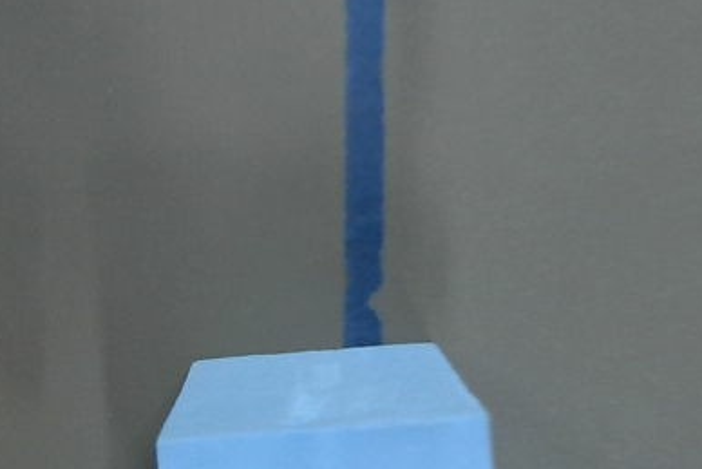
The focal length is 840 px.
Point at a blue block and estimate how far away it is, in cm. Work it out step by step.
Pixel: (332, 460)
Opposite edges: (158, 457), (491, 457)
Size in pixels = 491 - 158 = 333 px
Physical size ≈ 5.9 cm
Distance = focal length * physical size / size in pixels = 840 * 5.9 / 333 = 14.9 cm
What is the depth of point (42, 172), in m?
0.211
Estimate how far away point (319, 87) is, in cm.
21.2
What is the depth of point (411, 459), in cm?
14.9
